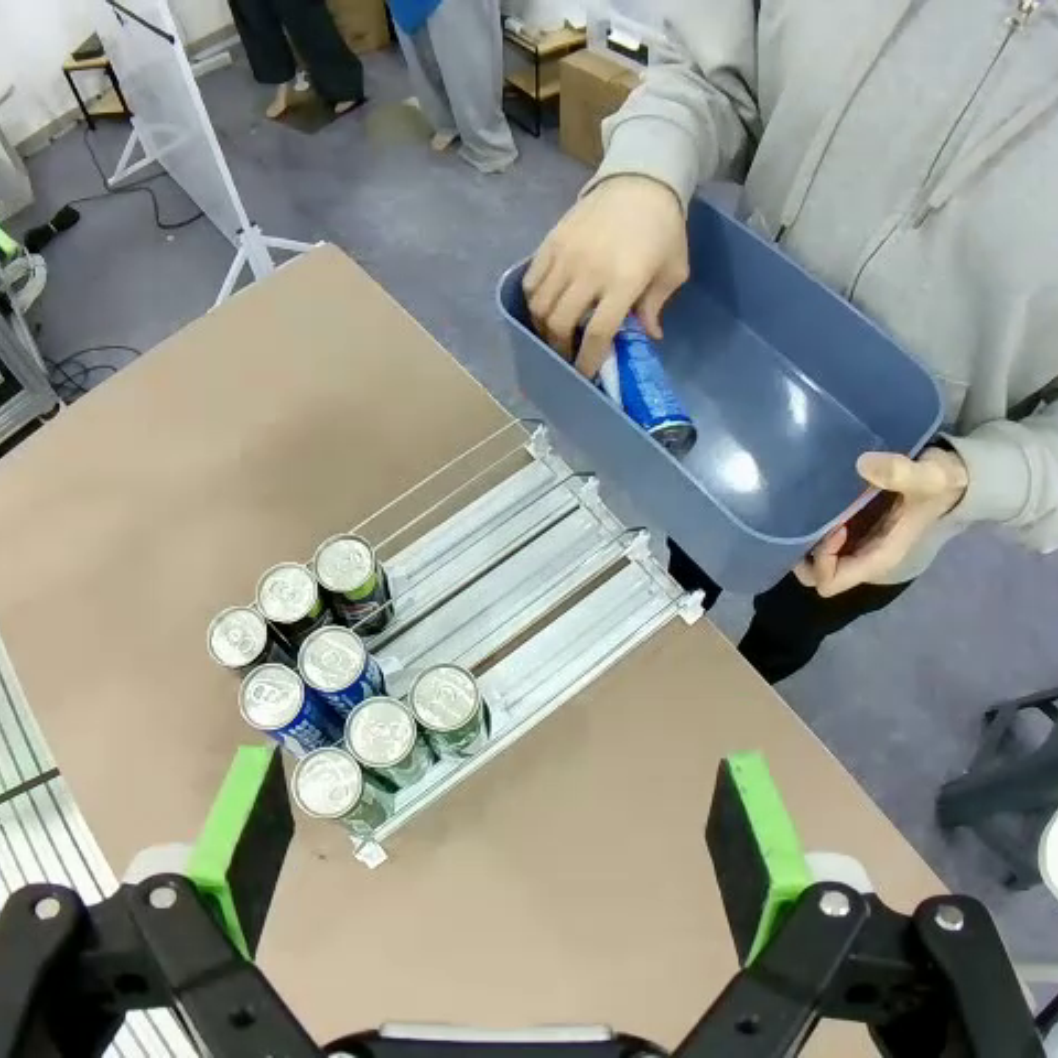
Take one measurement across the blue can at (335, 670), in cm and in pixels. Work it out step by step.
True size ≈ 5.0 cm
Opposite edges: (311, 687), (366, 650)
Apparent size = √((366 - 311)² + (687 - 650)²) = 66 px
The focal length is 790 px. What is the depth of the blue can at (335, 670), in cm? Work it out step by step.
Depth = focal length × true size / apparent size = 790 × 5.0 / 66 = 59.8 cm
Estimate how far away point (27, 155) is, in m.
2.587
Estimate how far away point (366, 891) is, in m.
0.640
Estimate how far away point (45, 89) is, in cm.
244.6
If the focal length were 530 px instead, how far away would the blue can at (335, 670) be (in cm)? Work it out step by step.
Depth = focal length × true size / apparent size = 530 × 5.0 / 66 = 40.2 cm
